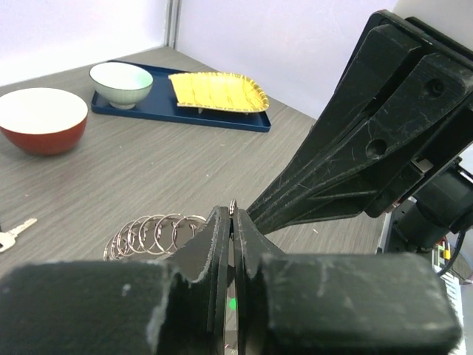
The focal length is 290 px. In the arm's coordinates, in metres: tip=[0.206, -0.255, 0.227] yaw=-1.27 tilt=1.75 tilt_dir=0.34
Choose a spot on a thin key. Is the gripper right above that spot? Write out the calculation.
Thin key: pixel (7, 237)
Going straight down, the gripper lands: below the picture
Offset right in the picture: about -0.215 m
Offset up in the picture: about 0.104 m
Picture right, in the arm's axes = (cos(yaw), sin(yaw)) = (cos(-1.27), sin(-1.27)) = (0.296, -0.955)
Picture up, in the arm's axes = (-sin(yaw), cos(yaw)) = (0.955, 0.296)
Move = offset right * picture right + offset up * picture up = -0.215 * (0.296, -0.955) + 0.104 * (0.955, 0.296) = (0.036, 0.236) m
New position = tip + move = (0.206, -0.255) + (0.036, 0.236) = (0.242, -0.019) m
Length of the move = sqrt(0.036^2 + 0.236^2) = 0.239 m
Lined up (within 0.02 m)? 0.239 >= 0.02, so no
